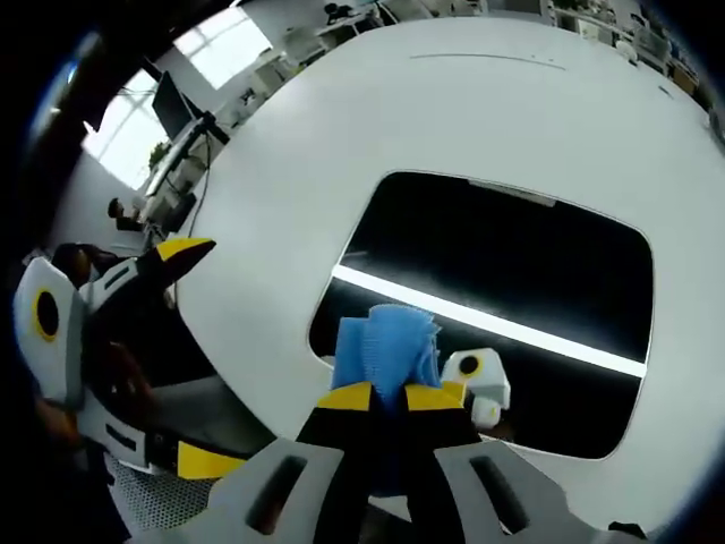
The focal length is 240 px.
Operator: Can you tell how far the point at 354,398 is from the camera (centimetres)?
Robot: Approx. 9.0 cm
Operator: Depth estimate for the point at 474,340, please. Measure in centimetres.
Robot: Approx. 12.4 cm
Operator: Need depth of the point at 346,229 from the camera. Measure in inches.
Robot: Approx. 7.6 in
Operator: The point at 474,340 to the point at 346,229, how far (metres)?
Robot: Approx. 0.130 m
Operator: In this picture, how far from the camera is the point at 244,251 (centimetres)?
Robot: Approx. 24.3 cm
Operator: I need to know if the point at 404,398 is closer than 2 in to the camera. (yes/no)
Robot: No
